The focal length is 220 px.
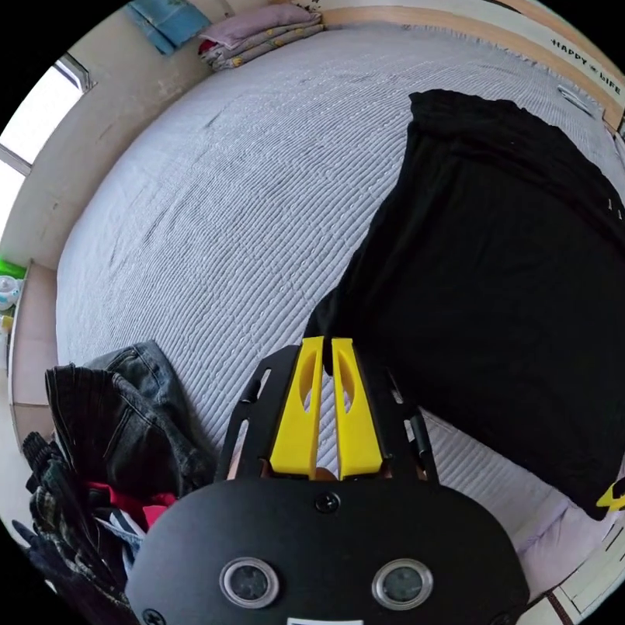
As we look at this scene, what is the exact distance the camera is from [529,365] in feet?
0.508

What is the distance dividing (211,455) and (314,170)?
0.444 metres

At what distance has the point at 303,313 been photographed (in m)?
0.250

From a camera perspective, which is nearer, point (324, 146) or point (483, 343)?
point (483, 343)

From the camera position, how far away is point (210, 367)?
0.274 meters

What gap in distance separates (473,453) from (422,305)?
16.7 cm

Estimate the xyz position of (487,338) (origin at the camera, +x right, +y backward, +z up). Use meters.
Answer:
(0.183, -0.181, -0.024)

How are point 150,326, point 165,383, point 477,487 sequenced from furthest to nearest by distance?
point 150,326 > point 165,383 > point 477,487

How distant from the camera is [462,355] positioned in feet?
0.613

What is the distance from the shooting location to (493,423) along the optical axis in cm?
15.3

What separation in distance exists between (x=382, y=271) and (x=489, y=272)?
0.127 metres

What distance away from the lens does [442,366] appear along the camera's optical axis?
19.2cm

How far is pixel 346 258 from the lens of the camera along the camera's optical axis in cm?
25.0

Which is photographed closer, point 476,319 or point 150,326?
point 476,319

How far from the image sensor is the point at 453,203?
219 millimetres

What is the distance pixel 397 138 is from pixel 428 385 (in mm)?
376

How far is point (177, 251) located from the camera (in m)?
0.362

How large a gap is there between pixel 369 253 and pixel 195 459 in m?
0.299

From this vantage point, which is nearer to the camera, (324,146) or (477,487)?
(477,487)

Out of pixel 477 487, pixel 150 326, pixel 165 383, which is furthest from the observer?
pixel 150 326

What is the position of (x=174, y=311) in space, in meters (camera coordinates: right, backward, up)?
(-0.228, -0.322, 0.004)

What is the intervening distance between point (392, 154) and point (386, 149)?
1.6 centimetres

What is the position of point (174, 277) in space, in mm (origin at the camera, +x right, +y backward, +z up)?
(-245, -344, 64)
